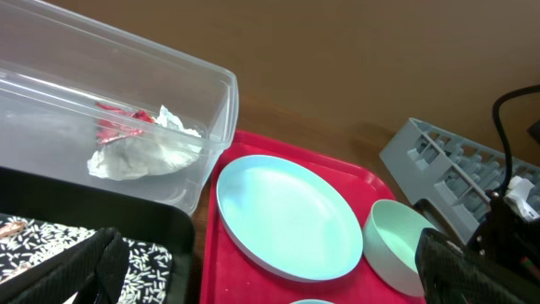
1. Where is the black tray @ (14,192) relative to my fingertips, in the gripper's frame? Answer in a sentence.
The gripper should go 201 mm left, 69 mm down and 120 mm forward.
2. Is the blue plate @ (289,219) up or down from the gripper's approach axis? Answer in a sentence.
To aim directly at the blue plate @ (289,219), the end effector must shift, in its own frame, down.
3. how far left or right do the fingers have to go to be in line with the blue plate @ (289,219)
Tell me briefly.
20 mm right.
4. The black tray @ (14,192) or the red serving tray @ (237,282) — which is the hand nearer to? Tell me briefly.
The nearer one: the red serving tray.
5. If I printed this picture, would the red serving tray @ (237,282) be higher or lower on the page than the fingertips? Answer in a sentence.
The red serving tray @ (237,282) is lower in the picture.
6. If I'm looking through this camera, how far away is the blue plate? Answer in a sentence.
That's 362 mm.
